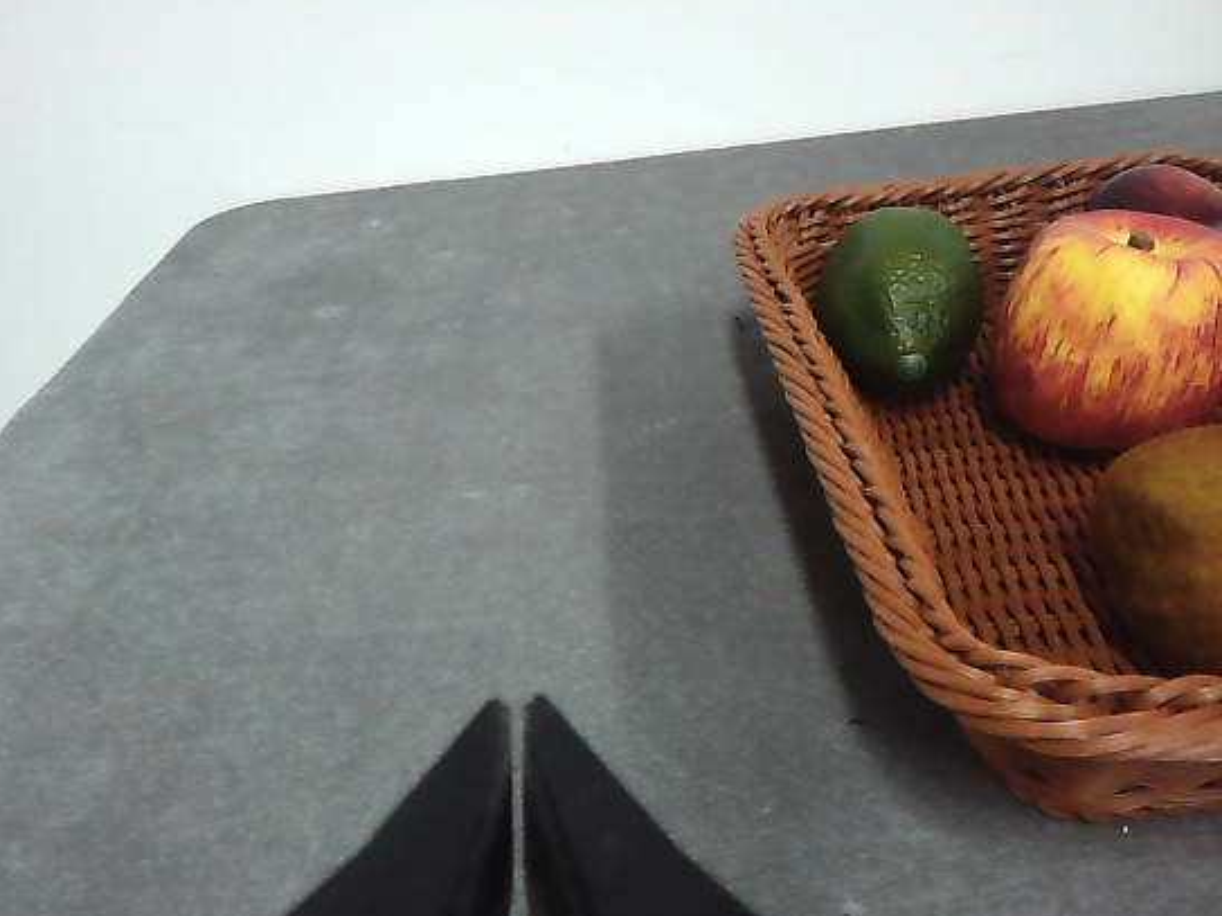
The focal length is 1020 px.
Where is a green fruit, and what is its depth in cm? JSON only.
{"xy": [901, 289], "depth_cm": 34.9}
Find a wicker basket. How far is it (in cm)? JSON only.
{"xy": [953, 620], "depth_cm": 20.8}
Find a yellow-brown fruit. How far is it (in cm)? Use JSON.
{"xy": [1160, 545], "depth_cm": 24.5}
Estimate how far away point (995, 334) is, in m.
0.33
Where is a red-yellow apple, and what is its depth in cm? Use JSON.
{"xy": [1115, 325], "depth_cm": 29.4}
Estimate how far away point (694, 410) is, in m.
0.41
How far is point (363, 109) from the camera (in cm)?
69.2
